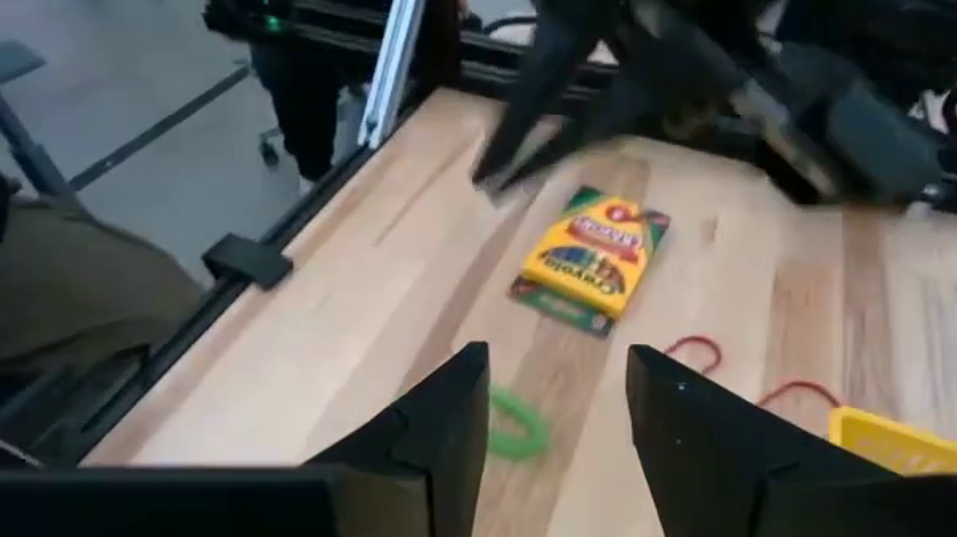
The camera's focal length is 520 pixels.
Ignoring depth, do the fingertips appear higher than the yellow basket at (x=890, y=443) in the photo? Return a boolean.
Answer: True
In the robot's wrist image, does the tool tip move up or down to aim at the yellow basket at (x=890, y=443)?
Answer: Down
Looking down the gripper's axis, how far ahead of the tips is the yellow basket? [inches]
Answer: About 4 inches
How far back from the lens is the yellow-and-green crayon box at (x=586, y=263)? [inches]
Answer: About 13 inches
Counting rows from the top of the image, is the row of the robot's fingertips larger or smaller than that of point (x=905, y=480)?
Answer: Smaller
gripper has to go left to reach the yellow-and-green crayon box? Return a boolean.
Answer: False
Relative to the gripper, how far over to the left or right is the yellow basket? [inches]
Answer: 6 inches right
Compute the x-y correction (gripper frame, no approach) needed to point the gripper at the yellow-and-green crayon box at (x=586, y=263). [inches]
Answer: 2 inches right, then 2 inches down
